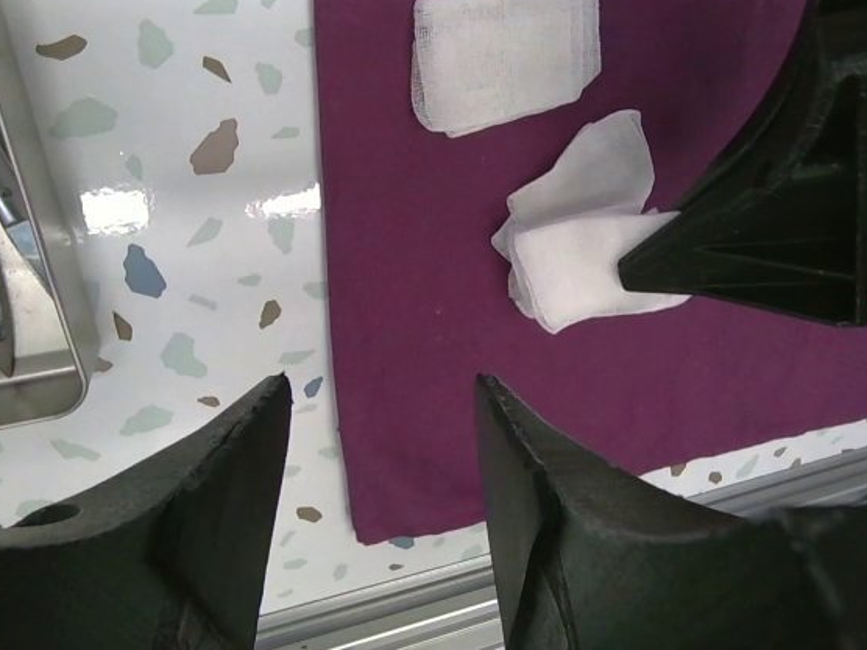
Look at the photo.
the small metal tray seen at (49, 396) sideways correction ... Left: 12 cm.
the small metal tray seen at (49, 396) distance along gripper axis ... 3 cm.
